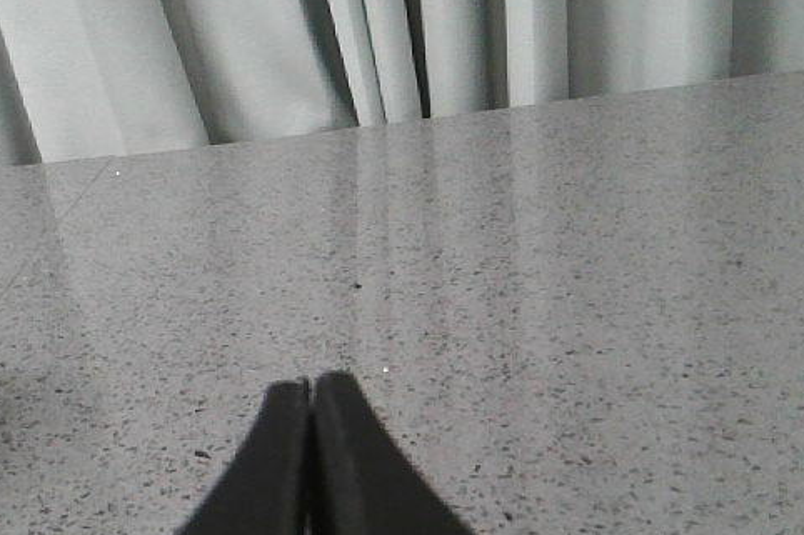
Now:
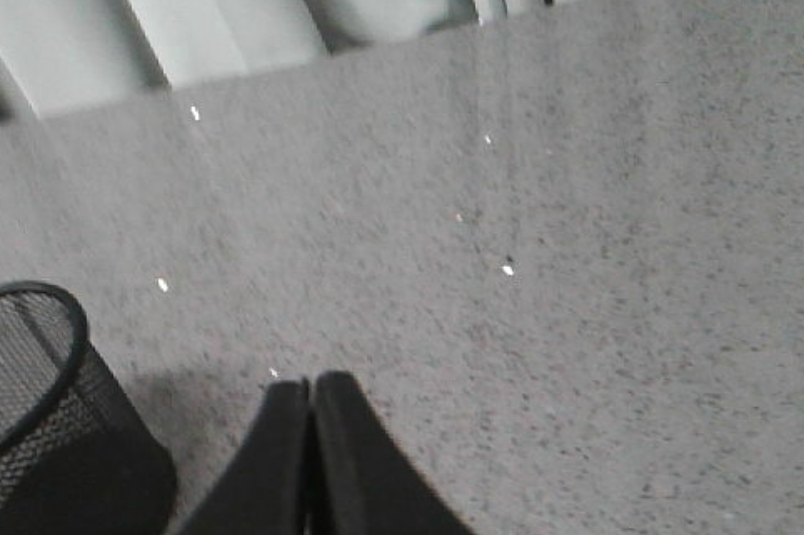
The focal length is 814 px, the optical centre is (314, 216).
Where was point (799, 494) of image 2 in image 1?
[642, 473]
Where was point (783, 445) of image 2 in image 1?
[625, 431]
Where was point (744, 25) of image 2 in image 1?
[601, 133]
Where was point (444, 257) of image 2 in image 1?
[290, 285]
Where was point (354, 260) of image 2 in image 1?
[194, 287]
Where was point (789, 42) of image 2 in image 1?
[641, 144]
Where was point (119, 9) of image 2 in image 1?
[2, 81]
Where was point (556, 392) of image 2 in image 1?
[387, 389]
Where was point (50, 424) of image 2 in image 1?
out of view
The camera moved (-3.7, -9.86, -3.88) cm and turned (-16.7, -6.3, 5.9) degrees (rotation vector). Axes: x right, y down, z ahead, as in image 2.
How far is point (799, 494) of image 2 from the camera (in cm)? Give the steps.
In image 1: (642, 473)
Lens distortion: small
Without the rotation = (642, 473) rotated by (16.7, 6.3, -5.9) degrees = (748, 195)
Parallax in y = 195 - 494 = -299 px
Pixels from centre = 195 - 216 = -21 px
Depth = (focal length × move down - pixels from centre × move ahead) / parallax = (814 × (-9.86) - (-21) × (-3.88)) / (-299) = (-8026.04 - 81.48) / (-299) = -8107.52 / (-299) = 27.1 cm
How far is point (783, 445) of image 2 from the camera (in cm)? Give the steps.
In image 1: (625, 431)
Lens distortion: small
Without the rotation = (625, 431) rotated by (16.7, 6.3, -5.9) degrees = (731, 155)
Parallax in y = 155 - 445 = -290 px
Pixels from centre = 155 - 216 = -61 px
Depth = (focal length × move down - pixels from centre × move ahead) / parallax = (814 × (-9.86) - (-61) × (-3.88)) / (-290) = (-8026.04 - 236.68) / (-290) = -8262.72 / (-290) = 28.5 cm
